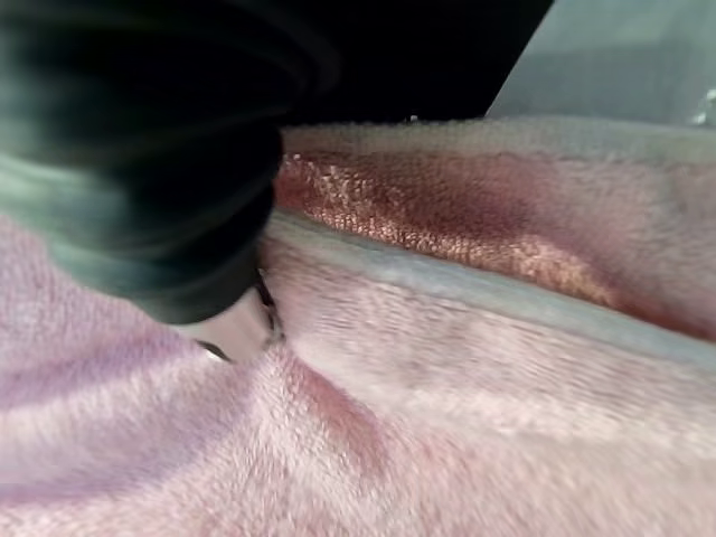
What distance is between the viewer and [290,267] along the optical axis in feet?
0.276

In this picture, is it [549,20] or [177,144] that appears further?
[549,20]

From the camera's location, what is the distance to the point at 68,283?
94 mm

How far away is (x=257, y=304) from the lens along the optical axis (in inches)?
3.19

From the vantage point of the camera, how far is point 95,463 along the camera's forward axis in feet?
0.311

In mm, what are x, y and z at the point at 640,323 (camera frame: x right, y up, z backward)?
(76, -10, -90)

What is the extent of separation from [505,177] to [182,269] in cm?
7.8

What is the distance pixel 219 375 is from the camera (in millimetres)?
94

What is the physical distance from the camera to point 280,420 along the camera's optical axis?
0.092m

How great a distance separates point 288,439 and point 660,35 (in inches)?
5.38

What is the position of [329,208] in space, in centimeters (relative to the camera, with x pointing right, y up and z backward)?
(-0.3, 1.9, -8.6)

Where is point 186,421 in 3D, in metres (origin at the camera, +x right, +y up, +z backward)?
(-0.041, -0.036, -0.094)

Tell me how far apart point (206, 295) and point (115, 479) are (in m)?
0.065

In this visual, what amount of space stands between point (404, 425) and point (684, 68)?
0.114 metres

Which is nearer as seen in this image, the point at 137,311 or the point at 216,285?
the point at 216,285

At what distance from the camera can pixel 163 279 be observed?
5.9cm

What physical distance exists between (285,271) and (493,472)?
0.071m

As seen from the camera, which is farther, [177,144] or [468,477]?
[468,477]

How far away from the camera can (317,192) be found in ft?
0.285

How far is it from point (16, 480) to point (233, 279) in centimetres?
9.2

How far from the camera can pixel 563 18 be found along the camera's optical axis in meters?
0.086
